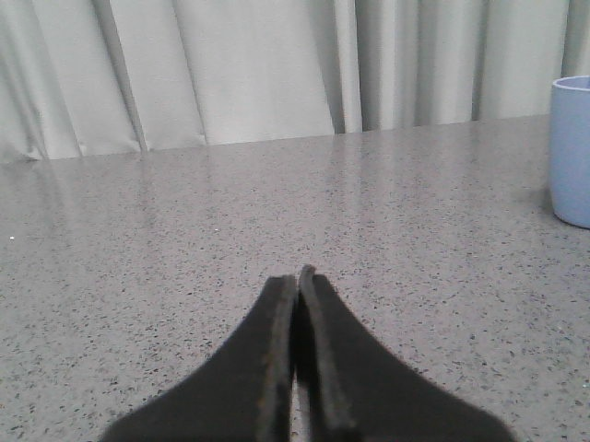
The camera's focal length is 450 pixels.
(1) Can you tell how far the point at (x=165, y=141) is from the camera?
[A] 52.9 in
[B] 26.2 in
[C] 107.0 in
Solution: B
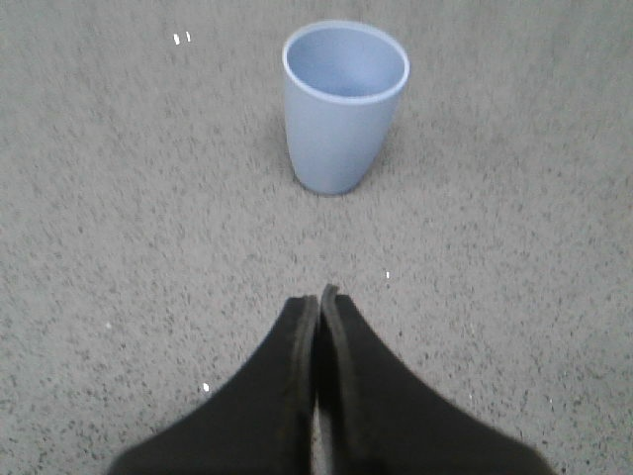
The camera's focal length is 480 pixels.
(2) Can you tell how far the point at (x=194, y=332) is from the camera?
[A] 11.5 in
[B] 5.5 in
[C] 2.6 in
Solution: A
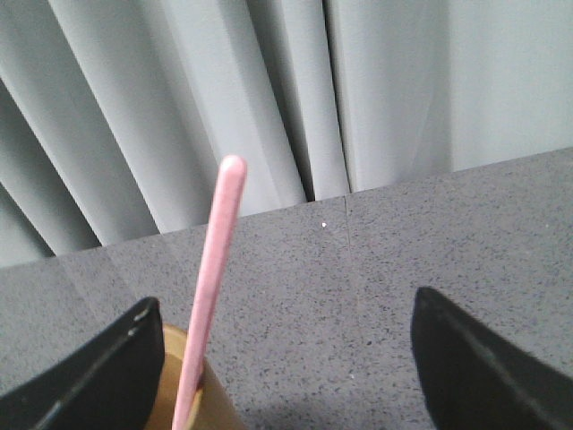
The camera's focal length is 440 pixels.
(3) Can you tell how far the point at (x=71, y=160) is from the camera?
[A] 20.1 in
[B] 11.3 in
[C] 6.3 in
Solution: A
